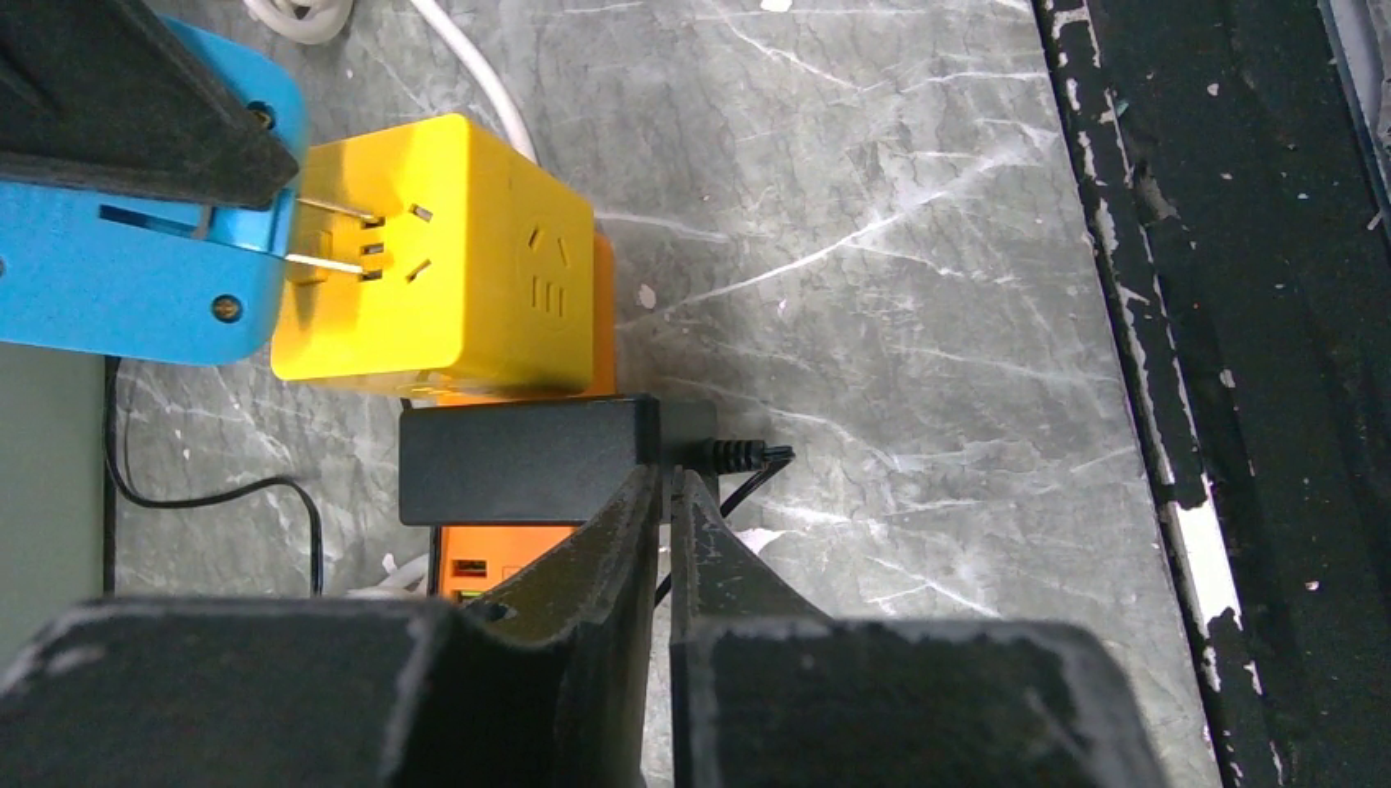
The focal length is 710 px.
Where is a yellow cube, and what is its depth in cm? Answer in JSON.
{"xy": [461, 319], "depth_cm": 15.5}
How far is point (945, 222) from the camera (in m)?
0.210
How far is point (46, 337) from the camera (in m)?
0.125
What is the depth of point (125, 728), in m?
0.031
